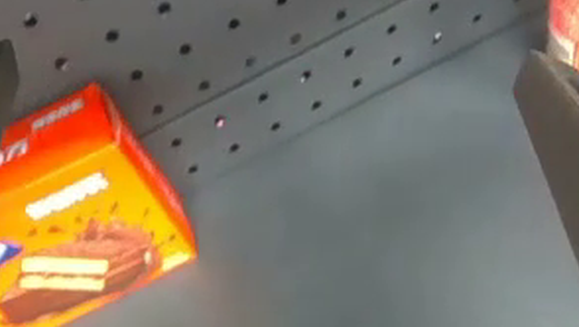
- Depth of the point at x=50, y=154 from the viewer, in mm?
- 250 millimetres.
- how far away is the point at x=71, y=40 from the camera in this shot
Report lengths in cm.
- 25 centimetres.
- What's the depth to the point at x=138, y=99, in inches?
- 11 inches.
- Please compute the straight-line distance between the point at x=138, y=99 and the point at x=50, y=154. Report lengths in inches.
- 2 inches.
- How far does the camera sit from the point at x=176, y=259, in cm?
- 32 centimetres.
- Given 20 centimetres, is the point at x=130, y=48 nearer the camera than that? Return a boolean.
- False
